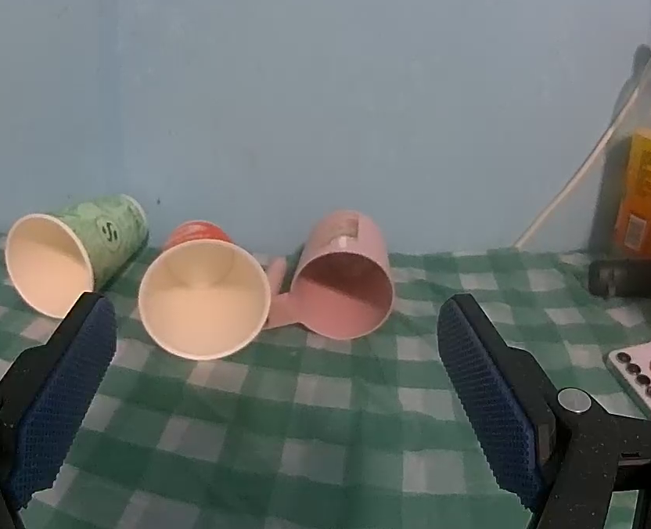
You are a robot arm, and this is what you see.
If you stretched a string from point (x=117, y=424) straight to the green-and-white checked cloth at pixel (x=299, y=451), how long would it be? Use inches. 4.2
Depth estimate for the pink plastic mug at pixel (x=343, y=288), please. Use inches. 15.5
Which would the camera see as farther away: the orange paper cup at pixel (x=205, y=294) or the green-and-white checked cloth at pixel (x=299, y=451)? orange paper cup
